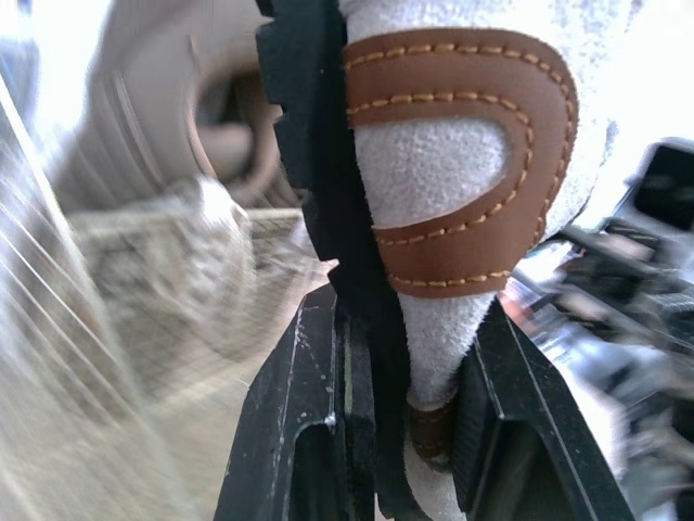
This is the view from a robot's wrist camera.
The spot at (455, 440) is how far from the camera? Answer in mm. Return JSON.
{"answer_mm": 69}
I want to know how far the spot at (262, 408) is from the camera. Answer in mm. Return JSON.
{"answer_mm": 61}
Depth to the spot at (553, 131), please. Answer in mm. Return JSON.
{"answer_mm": 55}
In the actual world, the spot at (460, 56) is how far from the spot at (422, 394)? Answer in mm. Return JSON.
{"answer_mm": 50}
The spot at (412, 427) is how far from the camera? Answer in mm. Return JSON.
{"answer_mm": 74}
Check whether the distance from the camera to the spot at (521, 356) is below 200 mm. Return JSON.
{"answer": true}
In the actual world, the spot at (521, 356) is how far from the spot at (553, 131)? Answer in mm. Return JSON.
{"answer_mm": 33}
